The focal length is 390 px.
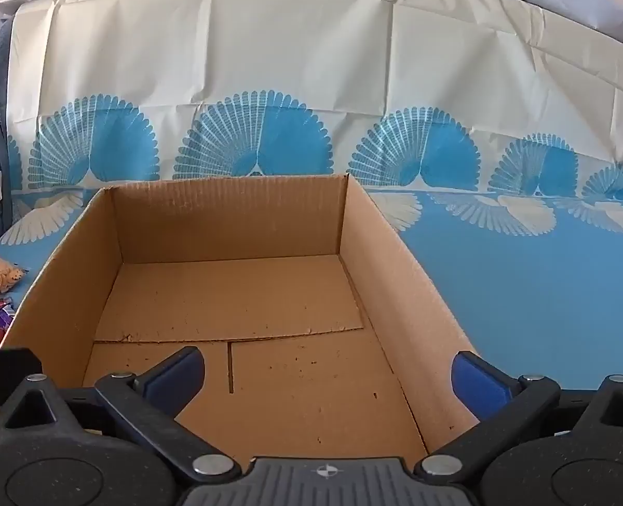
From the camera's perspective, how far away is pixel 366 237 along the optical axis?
14.61 inches

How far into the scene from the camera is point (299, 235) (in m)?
0.446

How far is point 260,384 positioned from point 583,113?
0.882m

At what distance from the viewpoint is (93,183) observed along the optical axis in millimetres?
587

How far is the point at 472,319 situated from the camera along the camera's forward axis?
414mm

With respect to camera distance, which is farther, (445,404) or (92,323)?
(92,323)

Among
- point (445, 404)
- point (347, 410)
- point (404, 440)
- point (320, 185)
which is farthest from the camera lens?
point (320, 185)

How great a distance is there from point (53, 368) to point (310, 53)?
0.588 m

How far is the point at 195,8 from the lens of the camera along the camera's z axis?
541 mm

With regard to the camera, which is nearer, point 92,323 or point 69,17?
point 92,323

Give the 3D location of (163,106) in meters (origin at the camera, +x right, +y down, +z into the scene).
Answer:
(-0.250, -0.245, 0.587)

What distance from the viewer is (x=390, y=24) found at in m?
0.597

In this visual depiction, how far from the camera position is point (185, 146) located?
61.0cm

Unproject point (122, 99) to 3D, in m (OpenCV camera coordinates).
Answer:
(-0.324, -0.262, 0.570)

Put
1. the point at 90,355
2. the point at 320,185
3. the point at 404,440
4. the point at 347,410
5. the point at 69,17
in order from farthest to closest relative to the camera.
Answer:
the point at 69,17 > the point at 320,185 > the point at 90,355 > the point at 347,410 > the point at 404,440

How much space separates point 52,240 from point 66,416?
1.901 feet

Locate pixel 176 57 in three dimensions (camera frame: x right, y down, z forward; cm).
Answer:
(-22.8, -32.7, 56.5)

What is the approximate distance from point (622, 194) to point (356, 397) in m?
0.951

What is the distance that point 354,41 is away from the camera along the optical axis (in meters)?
0.600

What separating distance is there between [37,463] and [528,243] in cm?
65.8

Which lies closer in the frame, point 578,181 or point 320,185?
point 320,185

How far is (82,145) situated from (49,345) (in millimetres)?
459

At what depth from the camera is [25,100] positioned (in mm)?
521
